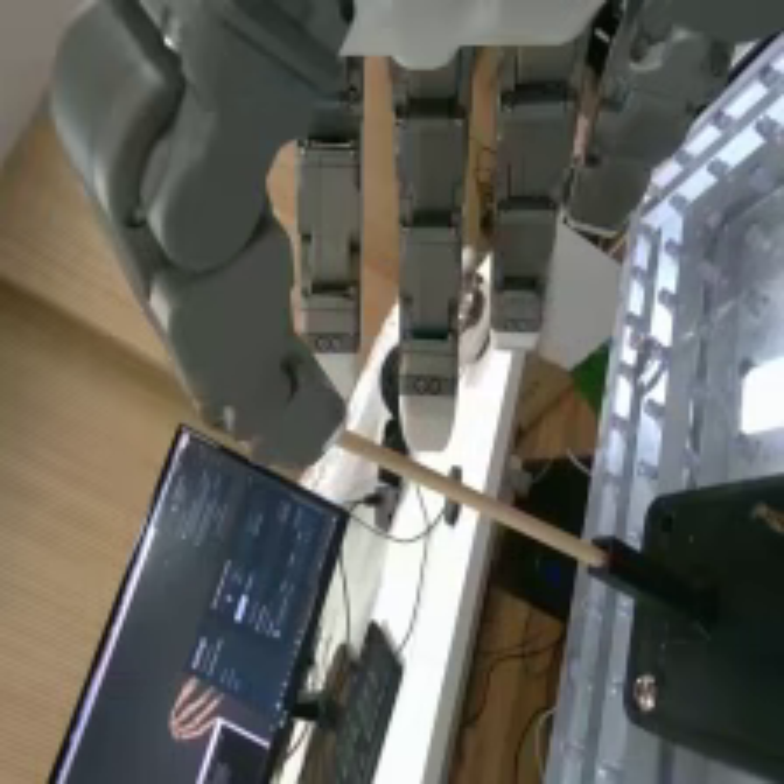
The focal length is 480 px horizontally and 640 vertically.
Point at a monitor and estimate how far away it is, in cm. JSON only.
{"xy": [201, 666], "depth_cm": 79.4}
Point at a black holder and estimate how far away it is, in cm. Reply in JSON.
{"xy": [705, 652], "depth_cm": 16.4}
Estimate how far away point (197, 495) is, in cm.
83.7
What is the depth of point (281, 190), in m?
2.987
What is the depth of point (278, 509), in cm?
84.5
